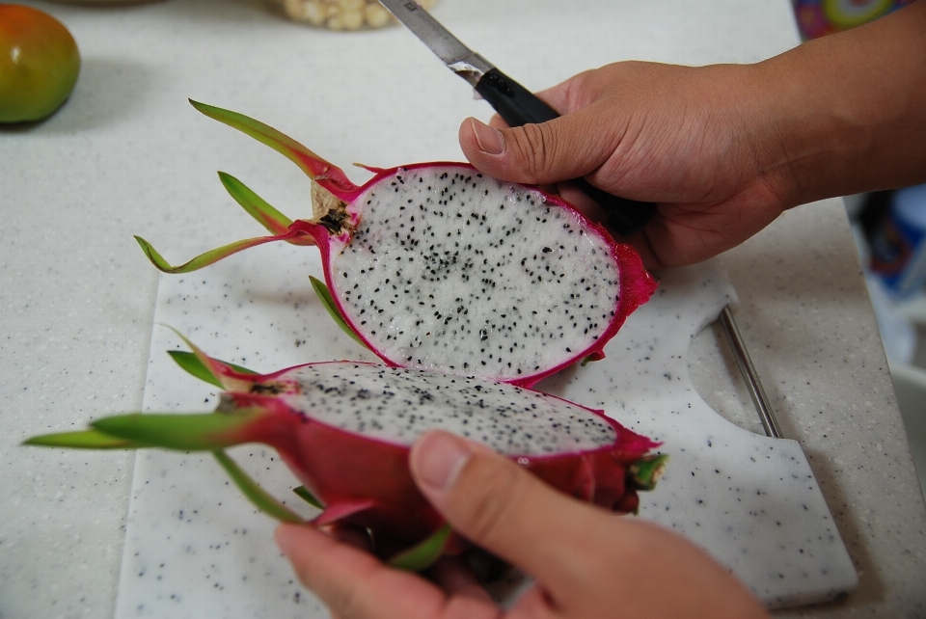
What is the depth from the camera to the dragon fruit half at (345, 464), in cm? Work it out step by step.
Edge pixels: (29, 440), (664, 460)
True size across the view ≈ 19.2 cm
Apparent size = √((664 - 29)² + (460 - 440)²) = 635 px
Focal length ≈ 990 px
Depth = focal length · true size / apparent size = 990 · 19.2 / 635 = 29.9 cm
